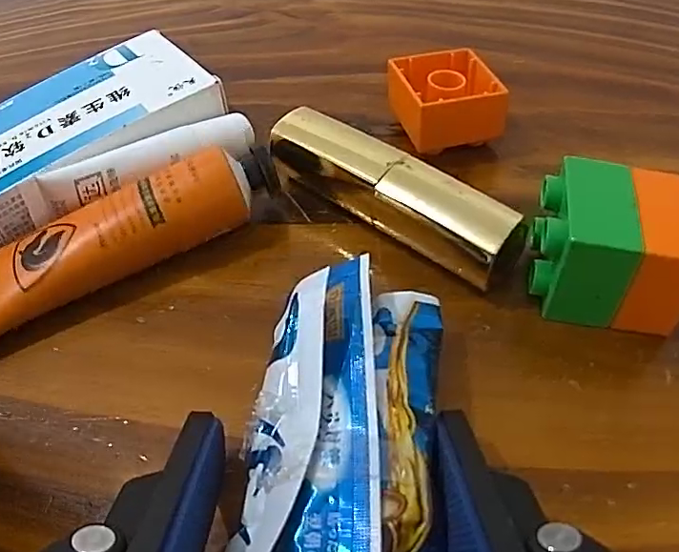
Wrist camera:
Input: The blue sachet: less than 0.04 m from camera? Answer "unknown" if you can't see it.
Output: no
Input: How far apart, point to point, are the box @ (48, 132) and the spot at (425, 490)? Answer "unknown" if you can't see it.
Output: 0.163 m
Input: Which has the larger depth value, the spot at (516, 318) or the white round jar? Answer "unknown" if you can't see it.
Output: unknown
Input: Does the spot at (303, 216) appear deeper in the image than the spot at (457, 431)?
Output: yes
